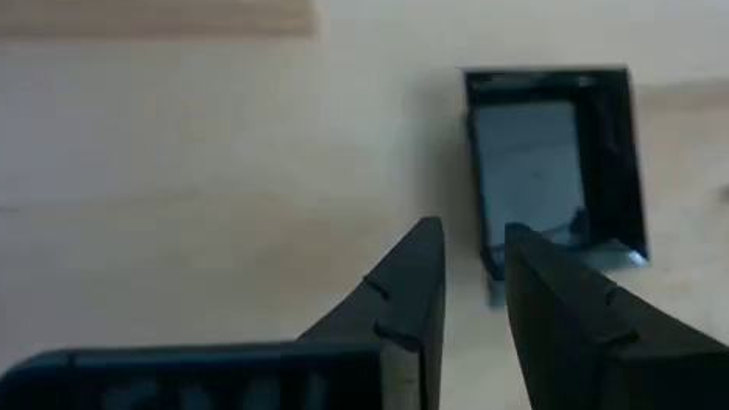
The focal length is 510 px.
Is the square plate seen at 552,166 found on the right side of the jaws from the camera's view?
yes
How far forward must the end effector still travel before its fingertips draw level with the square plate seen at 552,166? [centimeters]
5.2 centimeters
